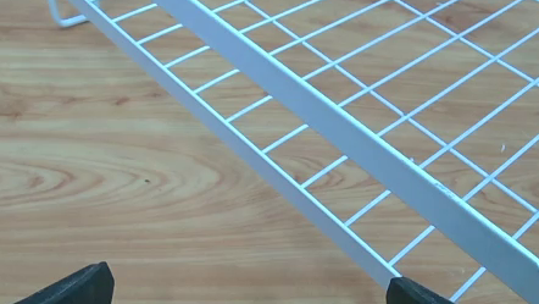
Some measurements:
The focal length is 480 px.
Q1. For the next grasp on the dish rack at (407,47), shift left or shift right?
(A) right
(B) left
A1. A

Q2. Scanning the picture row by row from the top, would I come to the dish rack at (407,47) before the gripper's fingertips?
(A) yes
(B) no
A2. A

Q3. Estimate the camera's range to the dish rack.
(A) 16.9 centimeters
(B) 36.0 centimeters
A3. B

